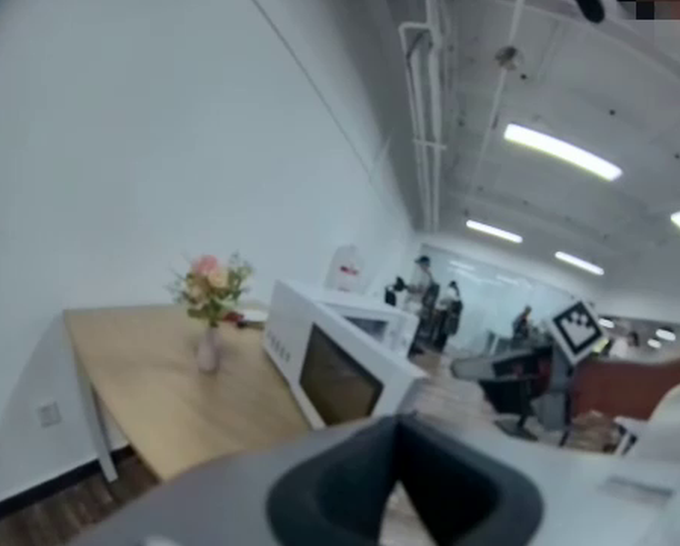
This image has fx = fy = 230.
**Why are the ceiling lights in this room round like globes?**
They aren't globes; the ceiling lights are long, straight strips.

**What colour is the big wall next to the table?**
The wall is white, looking slightly bluish-grey in this light.

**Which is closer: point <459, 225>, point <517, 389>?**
point <517, 389>

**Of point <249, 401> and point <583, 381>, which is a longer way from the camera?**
point <249, 401>

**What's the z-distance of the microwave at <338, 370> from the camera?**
0.39 metres

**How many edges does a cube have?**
A cube has twelve edges.

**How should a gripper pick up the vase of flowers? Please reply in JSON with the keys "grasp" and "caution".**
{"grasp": "Close gently around the body of the vase and keep it upright while lifting", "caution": "Avoid squeezing hard or brushing against the blooms, as the vase may be fragile and could tip"}

